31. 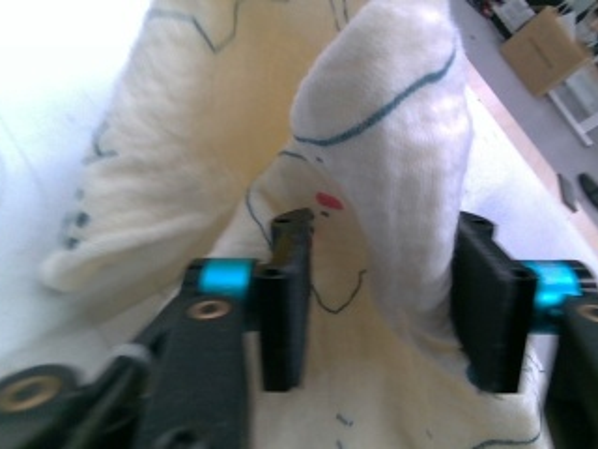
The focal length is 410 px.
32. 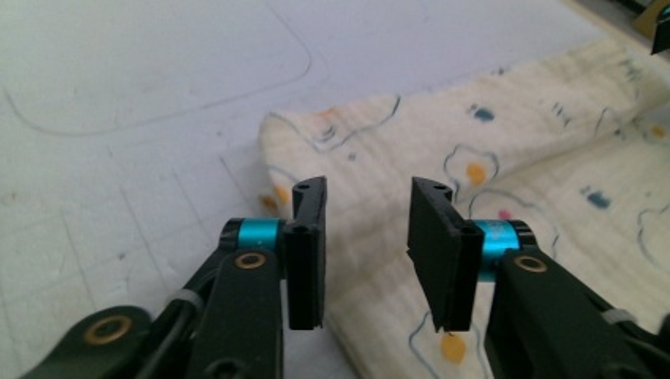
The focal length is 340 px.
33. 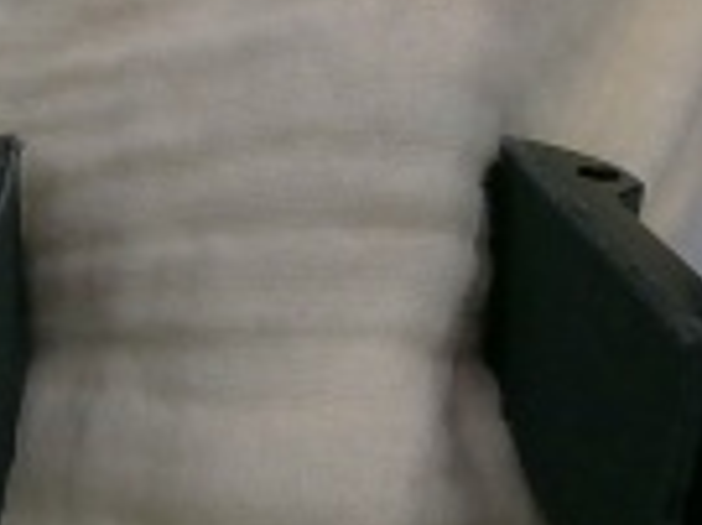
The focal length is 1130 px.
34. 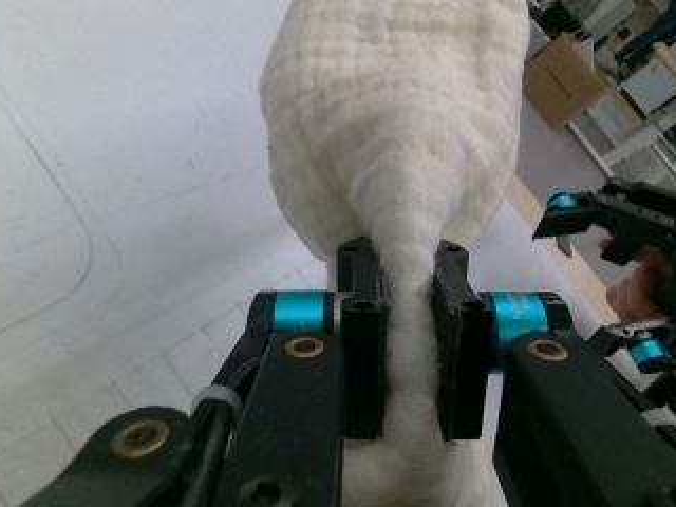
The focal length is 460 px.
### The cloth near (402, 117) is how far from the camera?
Estimated at 9.4 centimetres.

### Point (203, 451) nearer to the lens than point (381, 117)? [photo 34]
yes

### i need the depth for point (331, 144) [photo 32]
That's 16.4 centimetres.

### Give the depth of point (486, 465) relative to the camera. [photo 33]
8.9 centimetres.

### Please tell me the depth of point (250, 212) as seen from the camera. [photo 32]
It's roughly 13.4 centimetres from the lens.

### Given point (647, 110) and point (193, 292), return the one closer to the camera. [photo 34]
Point (193, 292), it seems.

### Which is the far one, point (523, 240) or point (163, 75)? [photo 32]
Point (163, 75) is more distant.

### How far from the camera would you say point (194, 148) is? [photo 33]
8.8 centimetres or so.

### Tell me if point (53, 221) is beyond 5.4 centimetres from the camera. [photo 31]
yes

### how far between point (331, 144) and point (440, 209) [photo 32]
Best guess: 9.1 centimetres.

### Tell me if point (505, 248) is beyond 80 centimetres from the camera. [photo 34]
no

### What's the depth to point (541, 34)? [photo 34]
289.2 centimetres from the camera.

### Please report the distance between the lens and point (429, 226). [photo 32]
I'd estimate 8.4 centimetres.

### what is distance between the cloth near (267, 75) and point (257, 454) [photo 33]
2.9 centimetres

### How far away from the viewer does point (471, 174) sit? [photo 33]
Approximately 9.0 centimetres.

